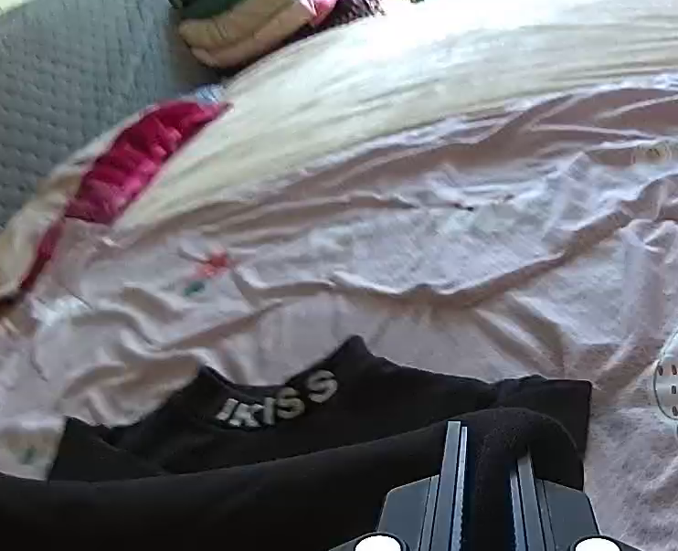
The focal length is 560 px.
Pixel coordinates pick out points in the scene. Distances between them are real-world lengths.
Point (300, 195) and point (78, 227) are 17.1 inches apart.
Along the camera's viewing axis, point (604, 137) is 17.2 inches out.
Of point (353, 120) and point (300, 195), the shallower in depth is point (300, 195).
Point (35, 42) sits 52.4 inches from the camera.
The camera sees point (333, 158) at a depth of 26.0 inches.
distance from point (604, 137) to point (353, 120) is roughly 16.9 inches
Looking through the camera, point (269, 236) is about 23.2 inches away.
From the lens, point (78, 227) is about 32.8 inches away.
